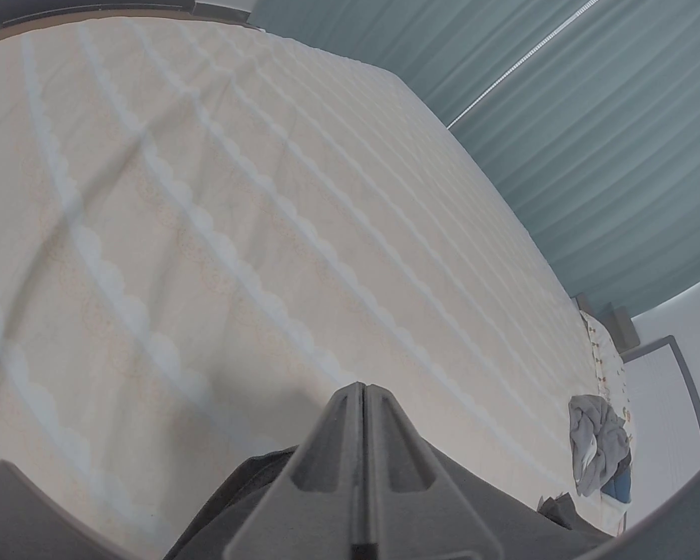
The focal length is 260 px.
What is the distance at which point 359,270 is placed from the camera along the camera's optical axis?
0.26 meters

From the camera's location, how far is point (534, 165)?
1.11m

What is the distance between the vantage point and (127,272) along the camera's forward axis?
0.13 m

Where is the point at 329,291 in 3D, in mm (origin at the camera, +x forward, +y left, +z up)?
(223, 17, -10)

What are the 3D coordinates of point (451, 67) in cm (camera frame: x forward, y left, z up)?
(104.5, -53.3, 111.5)

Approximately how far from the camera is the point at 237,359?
0.515 feet

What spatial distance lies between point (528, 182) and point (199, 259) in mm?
1556

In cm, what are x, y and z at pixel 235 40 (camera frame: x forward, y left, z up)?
(31.1, 20.2, 40.0)

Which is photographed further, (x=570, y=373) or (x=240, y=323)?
(x=570, y=373)

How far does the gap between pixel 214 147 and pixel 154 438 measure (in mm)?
233

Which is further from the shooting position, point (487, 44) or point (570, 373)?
point (487, 44)

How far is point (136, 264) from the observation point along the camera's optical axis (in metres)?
0.14

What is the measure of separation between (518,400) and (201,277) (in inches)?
17.30

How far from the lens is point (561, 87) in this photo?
83.9cm

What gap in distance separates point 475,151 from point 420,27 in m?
0.77

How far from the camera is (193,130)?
7.87 inches

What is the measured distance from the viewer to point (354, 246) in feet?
0.87

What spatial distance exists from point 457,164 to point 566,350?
25.77 inches

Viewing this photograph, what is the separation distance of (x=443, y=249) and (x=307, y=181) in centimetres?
23.0

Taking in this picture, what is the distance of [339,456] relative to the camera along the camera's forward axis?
6.0 cm

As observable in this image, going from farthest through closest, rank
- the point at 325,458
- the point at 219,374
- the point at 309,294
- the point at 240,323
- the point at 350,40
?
1. the point at 350,40
2. the point at 309,294
3. the point at 240,323
4. the point at 219,374
5. the point at 325,458

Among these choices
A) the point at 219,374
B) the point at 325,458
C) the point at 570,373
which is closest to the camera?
the point at 325,458

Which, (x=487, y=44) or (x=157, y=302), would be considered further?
(x=487, y=44)
